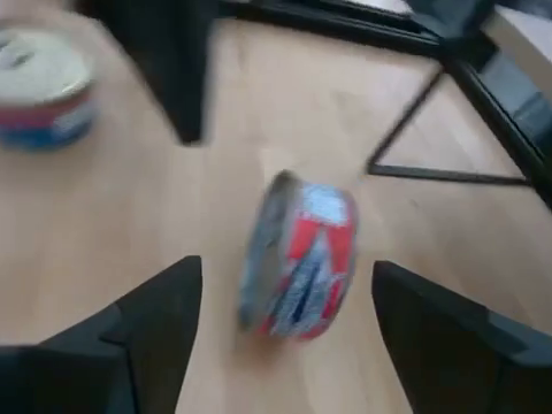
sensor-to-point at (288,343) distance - 21.2 centimetres.
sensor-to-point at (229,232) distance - 24.4 centimetres.
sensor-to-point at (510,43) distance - 21.2 centimetres.
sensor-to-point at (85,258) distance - 20.3 centimetres.
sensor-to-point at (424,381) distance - 8.1 centimetres.
